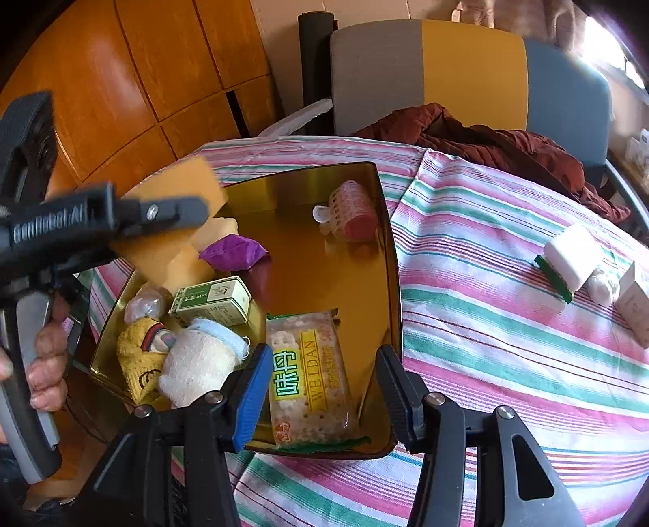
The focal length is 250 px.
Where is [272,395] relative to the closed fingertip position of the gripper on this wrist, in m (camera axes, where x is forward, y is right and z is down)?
(0.010, -0.032, 0.031)

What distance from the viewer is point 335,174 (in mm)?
271

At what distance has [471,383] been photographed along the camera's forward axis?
14.6 centimetres

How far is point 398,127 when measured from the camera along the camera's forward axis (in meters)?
0.452

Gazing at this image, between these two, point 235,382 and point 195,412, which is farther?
point 235,382

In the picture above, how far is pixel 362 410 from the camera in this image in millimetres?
150

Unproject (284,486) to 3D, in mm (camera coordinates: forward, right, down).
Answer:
(126, -26, 137)

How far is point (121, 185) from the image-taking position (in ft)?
2.095

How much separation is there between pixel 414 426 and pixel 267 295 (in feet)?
0.620

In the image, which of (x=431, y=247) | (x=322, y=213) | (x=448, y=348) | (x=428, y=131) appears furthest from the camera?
(x=428, y=131)

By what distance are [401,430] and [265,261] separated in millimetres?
224

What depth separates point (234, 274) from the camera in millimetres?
260

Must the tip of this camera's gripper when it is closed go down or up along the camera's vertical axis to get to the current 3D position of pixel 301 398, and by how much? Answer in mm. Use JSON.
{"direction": "down", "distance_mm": 31}

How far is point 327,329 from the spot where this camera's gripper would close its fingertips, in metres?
0.043

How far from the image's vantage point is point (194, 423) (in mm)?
60

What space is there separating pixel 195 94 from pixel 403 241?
3.678 feet

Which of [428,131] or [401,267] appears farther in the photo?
[428,131]

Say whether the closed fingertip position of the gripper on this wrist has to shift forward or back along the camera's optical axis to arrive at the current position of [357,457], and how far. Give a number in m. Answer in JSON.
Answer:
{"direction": "back", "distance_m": 0.035}

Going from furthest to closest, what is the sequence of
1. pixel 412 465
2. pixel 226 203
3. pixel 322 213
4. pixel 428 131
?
1. pixel 428 131
2. pixel 226 203
3. pixel 322 213
4. pixel 412 465

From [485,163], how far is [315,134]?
77.1 centimetres

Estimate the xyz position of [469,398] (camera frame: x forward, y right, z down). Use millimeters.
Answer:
(140, 103, 81)

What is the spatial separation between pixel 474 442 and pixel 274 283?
0.214m

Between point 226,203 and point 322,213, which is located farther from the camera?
point 226,203

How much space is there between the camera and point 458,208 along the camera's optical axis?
0.258m

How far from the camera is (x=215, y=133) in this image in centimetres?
93.0

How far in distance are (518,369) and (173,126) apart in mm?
1201

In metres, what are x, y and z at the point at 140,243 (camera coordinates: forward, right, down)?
(0.103, -0.095, -0.021)
